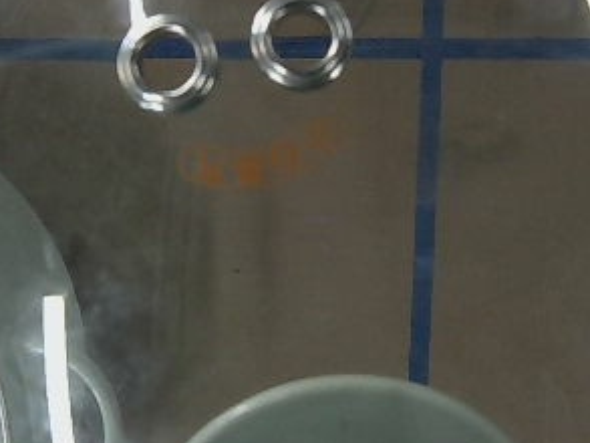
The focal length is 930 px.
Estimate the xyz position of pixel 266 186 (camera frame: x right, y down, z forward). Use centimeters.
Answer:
(-1.2, -1.5, 40.6)

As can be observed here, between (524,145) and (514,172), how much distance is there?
0.043 feet

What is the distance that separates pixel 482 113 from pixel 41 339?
246 millimetres

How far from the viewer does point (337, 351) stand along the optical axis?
0.444m

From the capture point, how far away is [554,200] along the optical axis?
427 millimetres

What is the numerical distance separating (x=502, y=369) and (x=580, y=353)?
0.127 ft

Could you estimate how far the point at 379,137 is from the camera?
0.445 m

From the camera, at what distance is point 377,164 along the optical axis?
446 mm

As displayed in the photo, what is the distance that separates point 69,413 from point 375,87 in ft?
0.742

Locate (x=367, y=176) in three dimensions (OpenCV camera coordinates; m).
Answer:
(0.035, -0.022, 0.446)

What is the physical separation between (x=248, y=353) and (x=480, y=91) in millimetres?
179

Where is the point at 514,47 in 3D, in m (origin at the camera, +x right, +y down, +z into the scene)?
(0.101, -0.080, 0.428)

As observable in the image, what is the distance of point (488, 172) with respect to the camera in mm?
439

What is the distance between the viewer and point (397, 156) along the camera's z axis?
44.7cm

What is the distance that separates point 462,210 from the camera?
1.466ft

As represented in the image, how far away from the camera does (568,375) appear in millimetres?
465

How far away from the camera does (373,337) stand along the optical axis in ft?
1.504

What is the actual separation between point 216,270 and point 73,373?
125 mm
